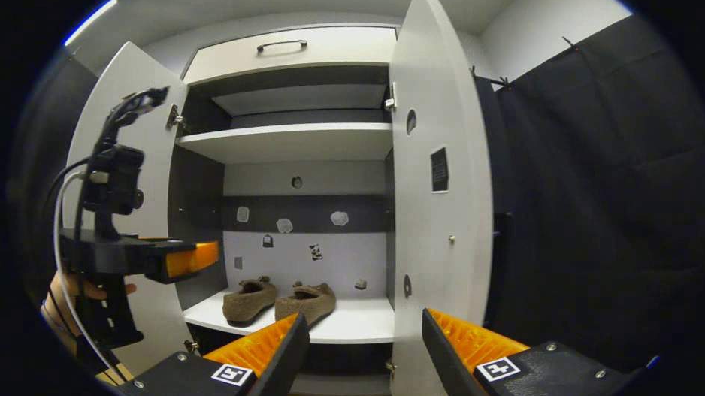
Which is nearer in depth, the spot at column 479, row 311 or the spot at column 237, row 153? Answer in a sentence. The spot at column 479, row 311 is closest.
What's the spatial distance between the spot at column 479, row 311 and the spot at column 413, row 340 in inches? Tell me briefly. Roughly 6.9 inches.
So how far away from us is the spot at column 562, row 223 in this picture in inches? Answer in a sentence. The camera is 25.9 inches from the spot at column 562, row 223.
